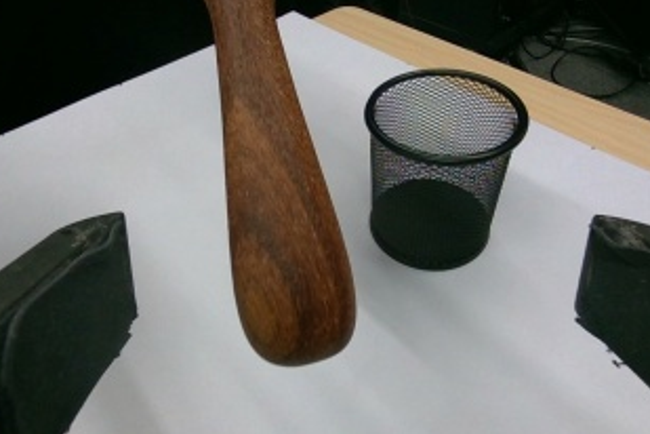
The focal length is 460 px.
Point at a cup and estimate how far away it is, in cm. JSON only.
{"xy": [449, 119], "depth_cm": 30.4}
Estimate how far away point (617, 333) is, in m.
0.074
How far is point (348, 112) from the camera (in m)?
0.431
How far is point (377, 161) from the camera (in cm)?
26.9
